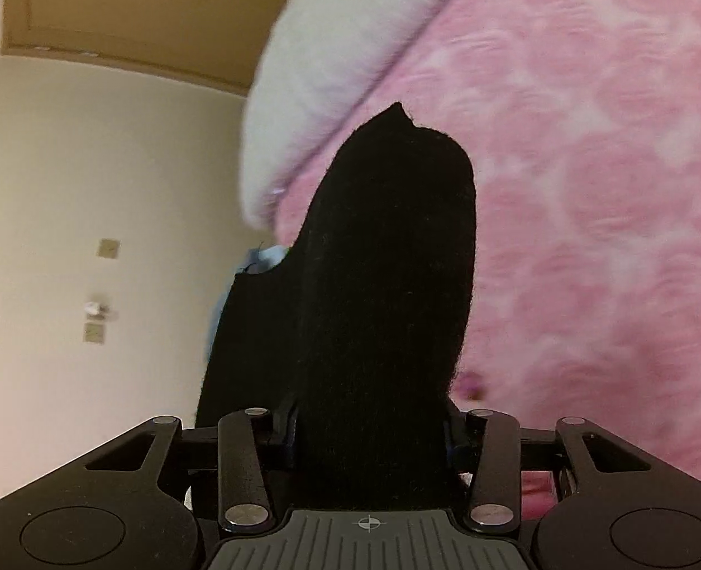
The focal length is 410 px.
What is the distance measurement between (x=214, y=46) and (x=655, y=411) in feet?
7.898

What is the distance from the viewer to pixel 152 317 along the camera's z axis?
1620mm

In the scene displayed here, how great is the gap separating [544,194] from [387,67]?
0.467 metres

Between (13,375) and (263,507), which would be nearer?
(263,507)

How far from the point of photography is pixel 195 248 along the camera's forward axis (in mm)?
1840

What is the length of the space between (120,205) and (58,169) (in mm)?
391

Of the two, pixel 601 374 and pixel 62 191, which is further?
pixel 62 191

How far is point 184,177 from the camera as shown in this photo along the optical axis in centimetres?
193.0

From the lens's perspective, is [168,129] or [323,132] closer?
[323,132]

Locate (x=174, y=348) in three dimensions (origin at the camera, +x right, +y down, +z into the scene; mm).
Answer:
(-738, 263, 1629)

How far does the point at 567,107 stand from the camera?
40.3 centimetres

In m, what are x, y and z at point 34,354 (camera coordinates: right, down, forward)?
(-1.250, 0.261, 1.288)

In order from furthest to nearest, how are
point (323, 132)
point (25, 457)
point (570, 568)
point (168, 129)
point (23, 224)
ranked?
point (168, 129), point (23, 224), point (25, 457), point (323, 132), point (570, 568)

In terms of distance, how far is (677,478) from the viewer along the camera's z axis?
5.3 centimetres

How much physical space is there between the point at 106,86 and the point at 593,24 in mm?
2370

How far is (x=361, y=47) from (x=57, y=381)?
5.069 feet

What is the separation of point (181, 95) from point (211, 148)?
0.426 meters

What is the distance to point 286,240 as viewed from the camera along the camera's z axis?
41.04 inches

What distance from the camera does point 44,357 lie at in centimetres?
130.6

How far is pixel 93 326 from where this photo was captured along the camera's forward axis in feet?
4.811

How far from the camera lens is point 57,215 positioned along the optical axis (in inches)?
59.69

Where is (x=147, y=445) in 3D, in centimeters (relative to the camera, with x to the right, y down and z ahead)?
(-4.5, 3.5, 7.9)

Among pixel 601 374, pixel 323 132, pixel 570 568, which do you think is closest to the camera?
pixel 570 568
